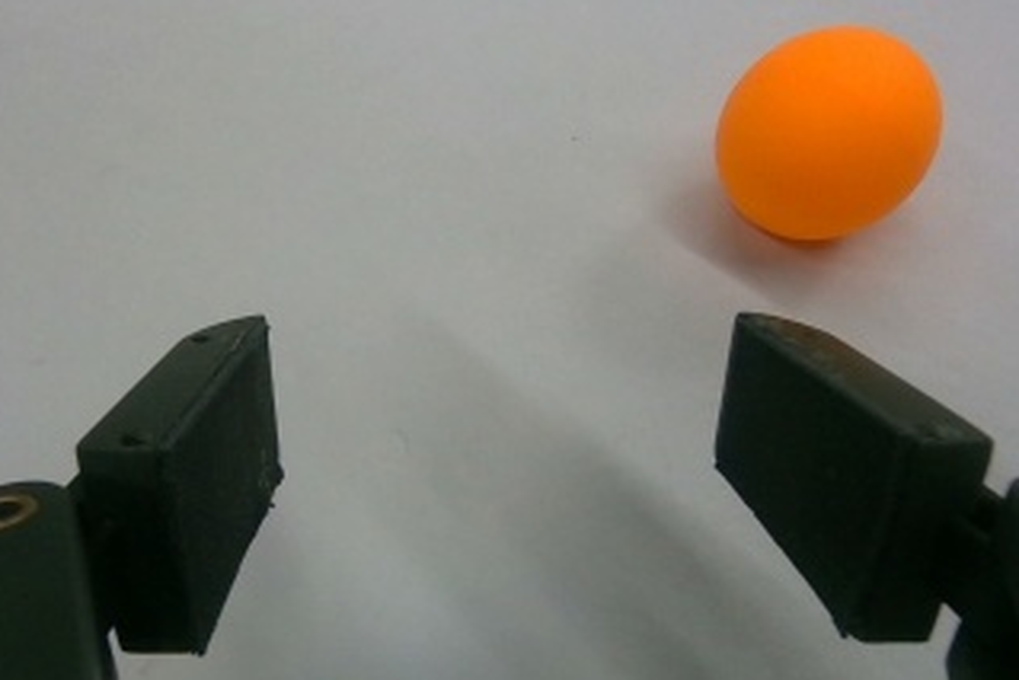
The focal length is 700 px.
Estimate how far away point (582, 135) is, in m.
0.17
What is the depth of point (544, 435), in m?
0.13
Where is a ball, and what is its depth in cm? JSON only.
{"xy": [832, 129], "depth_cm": 12.8}
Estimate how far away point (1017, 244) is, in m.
0.14
